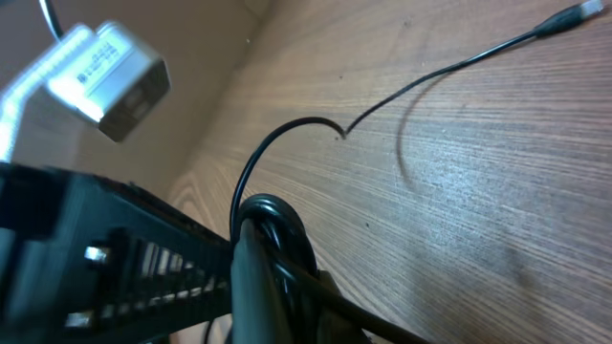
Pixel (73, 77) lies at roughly 12.3cm from the camera.
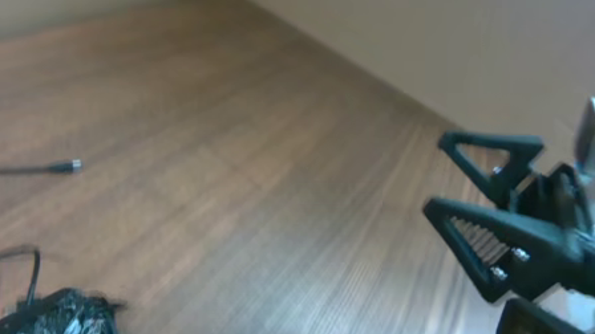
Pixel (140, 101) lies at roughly 54.1cm from the camera.
